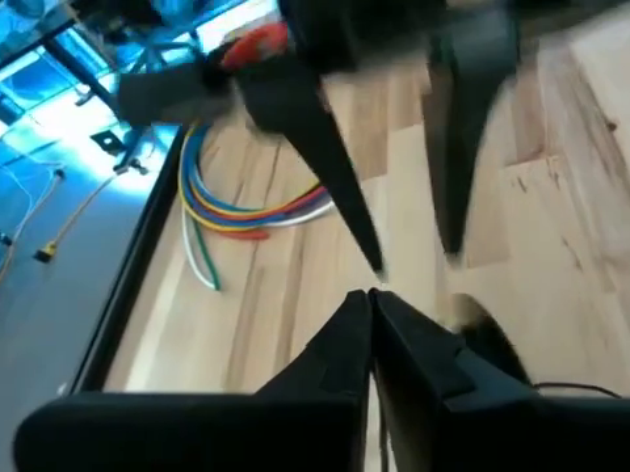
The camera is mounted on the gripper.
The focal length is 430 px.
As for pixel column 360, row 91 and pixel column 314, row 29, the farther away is pixel column 360, row 91.
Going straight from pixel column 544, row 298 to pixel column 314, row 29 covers 20.6cm.
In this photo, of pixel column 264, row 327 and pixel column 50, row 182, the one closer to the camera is pixel column 264, row 327.
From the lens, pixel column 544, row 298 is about 24.9cm away.
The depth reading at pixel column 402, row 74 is 44.7cm.
